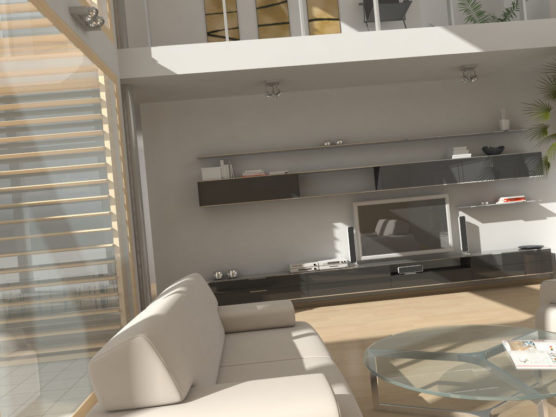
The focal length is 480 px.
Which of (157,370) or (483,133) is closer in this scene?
(157,370)

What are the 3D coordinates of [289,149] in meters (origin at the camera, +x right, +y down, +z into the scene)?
(0.14, -0.72, 5.86)

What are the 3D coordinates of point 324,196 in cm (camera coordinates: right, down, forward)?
(59, -15, 608)

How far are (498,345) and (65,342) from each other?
253 centimetres

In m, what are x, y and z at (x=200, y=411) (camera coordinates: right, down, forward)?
(-0.27, 0.70, 1.65)

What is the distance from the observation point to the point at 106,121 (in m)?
4.26

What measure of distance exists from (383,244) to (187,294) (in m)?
3.86

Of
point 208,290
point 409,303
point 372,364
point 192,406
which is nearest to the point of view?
point 192,406

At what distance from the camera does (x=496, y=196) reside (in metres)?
6.22

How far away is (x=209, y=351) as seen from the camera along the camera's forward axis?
239cm

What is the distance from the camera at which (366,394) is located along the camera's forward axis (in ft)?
10.2

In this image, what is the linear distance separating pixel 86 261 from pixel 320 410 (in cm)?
235

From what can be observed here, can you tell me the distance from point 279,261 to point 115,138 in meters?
2.54

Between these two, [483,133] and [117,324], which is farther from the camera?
[483,133]

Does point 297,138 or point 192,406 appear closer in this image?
point 192,406

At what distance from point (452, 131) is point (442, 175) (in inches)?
27.8

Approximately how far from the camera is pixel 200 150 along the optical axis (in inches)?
236

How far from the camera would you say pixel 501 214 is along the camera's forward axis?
6218 millimetres

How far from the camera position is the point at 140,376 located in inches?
66.7

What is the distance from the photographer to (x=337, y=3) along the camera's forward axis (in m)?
6.11

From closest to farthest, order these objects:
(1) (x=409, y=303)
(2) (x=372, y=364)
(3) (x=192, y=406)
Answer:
1. (3) (x=192, y=406)
2. (2) (x=372, y=364)
3. (1) (x=409, y=303)

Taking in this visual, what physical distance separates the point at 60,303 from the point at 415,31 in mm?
4248

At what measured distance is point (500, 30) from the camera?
5.10m
